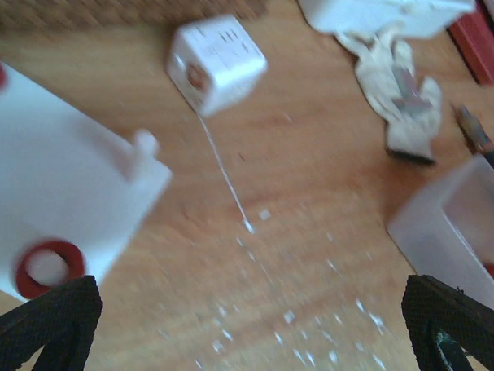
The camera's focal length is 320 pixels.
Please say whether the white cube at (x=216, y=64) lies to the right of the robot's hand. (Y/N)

N

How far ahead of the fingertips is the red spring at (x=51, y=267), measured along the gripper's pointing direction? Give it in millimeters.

40

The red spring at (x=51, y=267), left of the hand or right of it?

left

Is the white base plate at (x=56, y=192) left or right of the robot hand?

left

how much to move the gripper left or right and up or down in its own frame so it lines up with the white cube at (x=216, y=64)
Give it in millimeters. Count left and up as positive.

(27, 46)

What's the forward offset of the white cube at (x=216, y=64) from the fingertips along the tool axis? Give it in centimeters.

18.5

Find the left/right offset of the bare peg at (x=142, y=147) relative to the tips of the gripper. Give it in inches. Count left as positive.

2.4

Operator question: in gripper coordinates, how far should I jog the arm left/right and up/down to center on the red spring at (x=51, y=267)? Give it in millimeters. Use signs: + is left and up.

(91, -27)

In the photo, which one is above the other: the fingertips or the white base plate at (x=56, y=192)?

the white base plate at (x=56, y=192)

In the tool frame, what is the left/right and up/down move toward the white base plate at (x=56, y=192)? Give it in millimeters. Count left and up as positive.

(128, -25)

